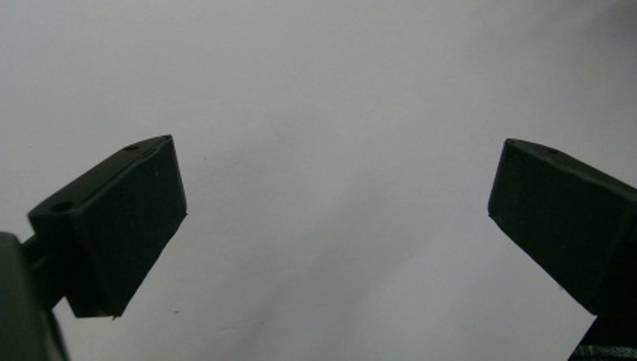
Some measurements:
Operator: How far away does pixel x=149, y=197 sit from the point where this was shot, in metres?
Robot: Approx. 0.077 m.
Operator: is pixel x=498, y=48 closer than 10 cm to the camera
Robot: No.
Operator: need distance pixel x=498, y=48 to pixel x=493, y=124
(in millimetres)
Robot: Approx. 84 mm.
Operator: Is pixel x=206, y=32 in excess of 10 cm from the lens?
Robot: Yes.
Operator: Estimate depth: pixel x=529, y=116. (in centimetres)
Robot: Approx. 22.4 cm.
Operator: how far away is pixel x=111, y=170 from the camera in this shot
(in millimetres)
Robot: Approx. 71 mm.
